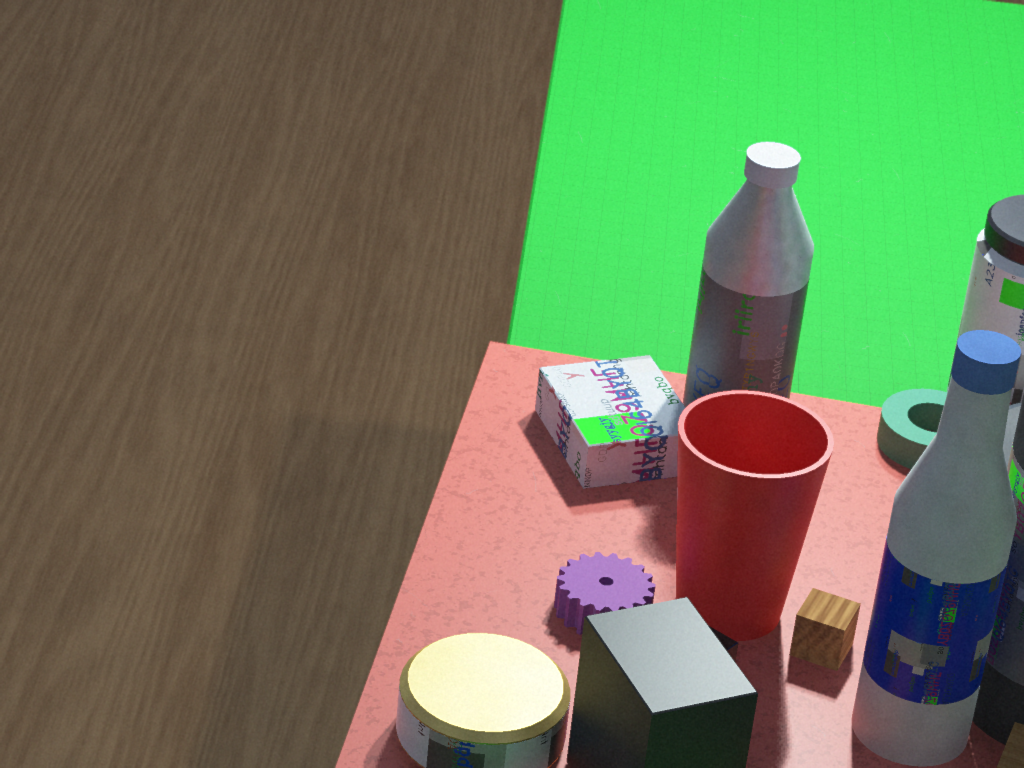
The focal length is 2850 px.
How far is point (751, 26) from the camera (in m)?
2.16
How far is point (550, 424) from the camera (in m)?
1.66
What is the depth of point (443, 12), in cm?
389.5
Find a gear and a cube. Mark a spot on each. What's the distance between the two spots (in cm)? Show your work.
Gear: pixel (600, 587), depth ≈ 150.5 cm
Cube: pixel (824, 629), depth ≈ 148.4 cm
Gap in the image plane ≈ 11.8 cm
Depth gap = 150.5 - 148.4 = 2.1 cm
Distance = √(gap in the image plane² + depth gap²) = √(11.8² + 2.1²) = 12.0 cm
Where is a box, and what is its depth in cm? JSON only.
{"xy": [612, 419], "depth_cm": 162.2}
